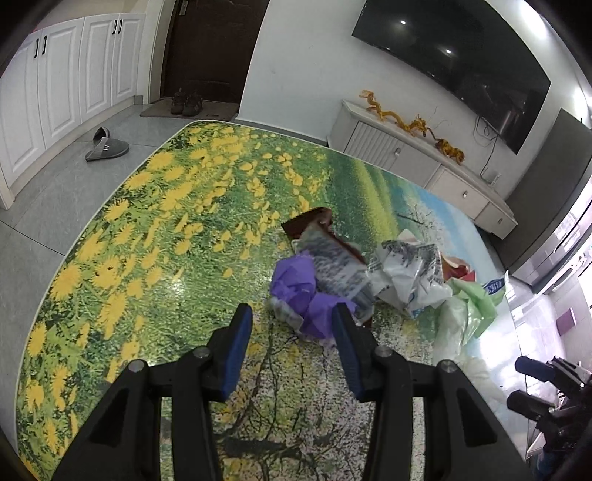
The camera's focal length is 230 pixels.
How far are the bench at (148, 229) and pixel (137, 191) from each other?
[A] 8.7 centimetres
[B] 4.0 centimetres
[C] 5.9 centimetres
[C]
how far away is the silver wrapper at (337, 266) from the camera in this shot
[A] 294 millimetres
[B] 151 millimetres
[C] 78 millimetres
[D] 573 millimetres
[B]
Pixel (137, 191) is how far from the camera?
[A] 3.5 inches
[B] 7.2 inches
[B]
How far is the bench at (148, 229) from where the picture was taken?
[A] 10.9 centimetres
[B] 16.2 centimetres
[B]
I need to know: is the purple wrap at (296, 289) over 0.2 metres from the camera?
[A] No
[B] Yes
[A]
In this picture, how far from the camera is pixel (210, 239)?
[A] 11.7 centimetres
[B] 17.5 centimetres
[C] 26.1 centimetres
[B]
